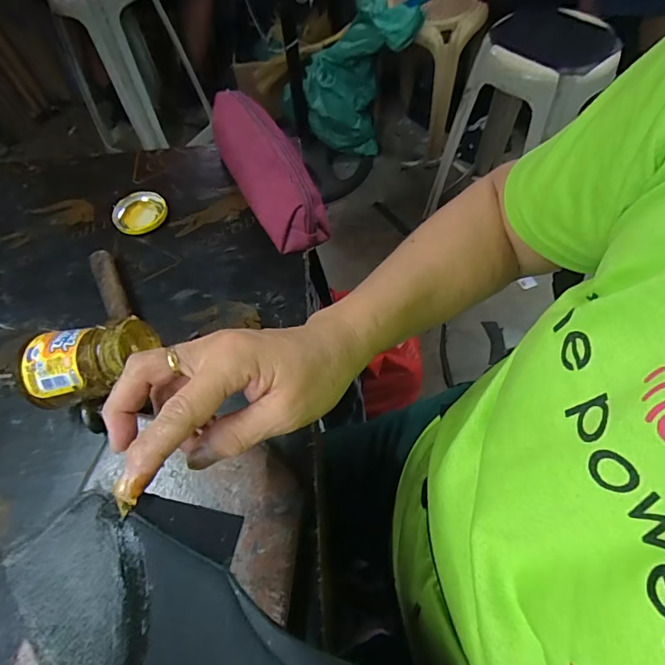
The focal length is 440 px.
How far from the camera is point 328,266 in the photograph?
1427 mm

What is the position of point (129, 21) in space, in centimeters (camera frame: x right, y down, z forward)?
(-65.5, -100.4, 142.9)

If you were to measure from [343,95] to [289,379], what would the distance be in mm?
1379

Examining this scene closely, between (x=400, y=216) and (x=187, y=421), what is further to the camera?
(x=400, y=216)

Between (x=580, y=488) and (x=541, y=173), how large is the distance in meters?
0.19

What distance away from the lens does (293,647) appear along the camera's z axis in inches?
7.70

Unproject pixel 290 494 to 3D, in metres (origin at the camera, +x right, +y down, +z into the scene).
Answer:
(-0.031, 0.120, 0.329)

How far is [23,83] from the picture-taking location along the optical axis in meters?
1.80

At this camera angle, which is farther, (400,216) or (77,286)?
(400,216)

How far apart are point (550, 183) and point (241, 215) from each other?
33.3 cm

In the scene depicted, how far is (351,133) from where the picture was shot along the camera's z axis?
1478mm

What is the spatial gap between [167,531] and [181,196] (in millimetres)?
424

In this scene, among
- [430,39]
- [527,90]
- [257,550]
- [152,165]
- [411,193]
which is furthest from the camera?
[411,193]

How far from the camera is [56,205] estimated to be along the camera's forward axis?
1.732 ft

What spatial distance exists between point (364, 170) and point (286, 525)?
143.1 centimetres

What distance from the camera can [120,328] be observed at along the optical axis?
1.122 ft

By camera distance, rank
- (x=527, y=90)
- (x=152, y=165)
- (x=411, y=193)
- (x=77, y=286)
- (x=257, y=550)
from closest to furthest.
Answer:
(x=257, y=550) → (x=77, y=286) → (x=152, y=165) → (x=527, y=90) → (x=411, y=193)

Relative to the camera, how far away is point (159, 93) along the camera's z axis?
1.68 metres

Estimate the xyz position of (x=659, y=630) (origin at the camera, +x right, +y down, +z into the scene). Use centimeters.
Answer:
(12.9, 11.8, 17.5)

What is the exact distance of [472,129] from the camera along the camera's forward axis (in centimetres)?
158.1

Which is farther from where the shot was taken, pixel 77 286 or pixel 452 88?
pixel 452 88

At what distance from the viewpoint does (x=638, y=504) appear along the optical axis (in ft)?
0.62

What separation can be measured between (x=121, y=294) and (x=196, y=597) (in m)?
0.32
